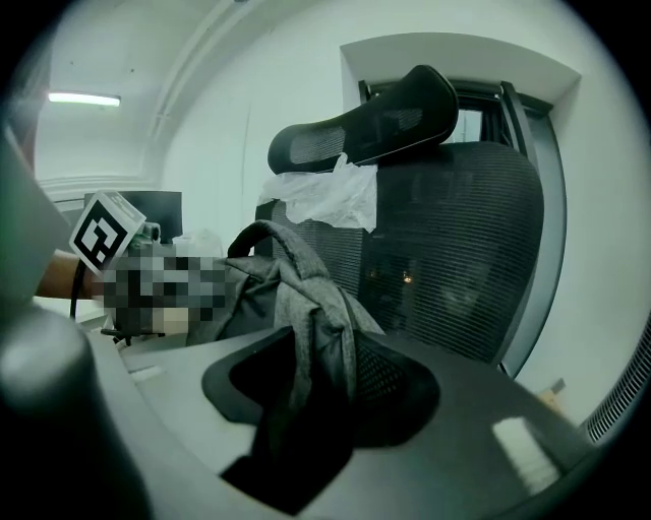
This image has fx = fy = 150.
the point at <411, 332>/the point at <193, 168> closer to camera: The point at <411, 332>.
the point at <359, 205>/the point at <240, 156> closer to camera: The point at <359, 205>.
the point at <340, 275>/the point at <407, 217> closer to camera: The point at <407, 217>.
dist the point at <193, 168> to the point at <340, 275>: 182 centimeters.
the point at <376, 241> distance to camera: 23 centimeters.
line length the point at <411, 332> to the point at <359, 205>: 21 centimeters.
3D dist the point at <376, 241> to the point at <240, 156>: 92 centimeters.
